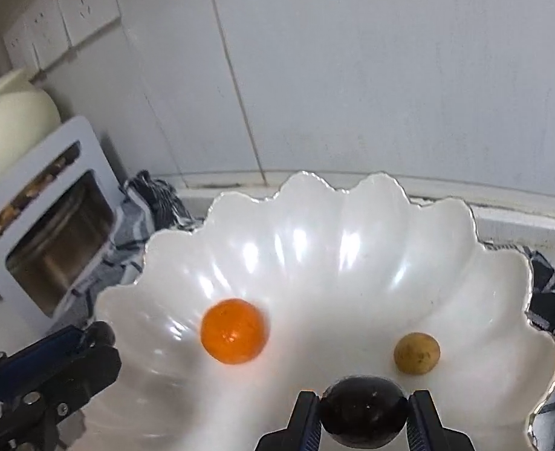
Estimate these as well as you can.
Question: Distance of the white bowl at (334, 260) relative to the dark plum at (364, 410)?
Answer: 184 mm

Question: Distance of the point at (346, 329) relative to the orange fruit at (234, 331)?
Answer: 75 mm

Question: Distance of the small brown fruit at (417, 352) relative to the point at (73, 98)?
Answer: 451 mm

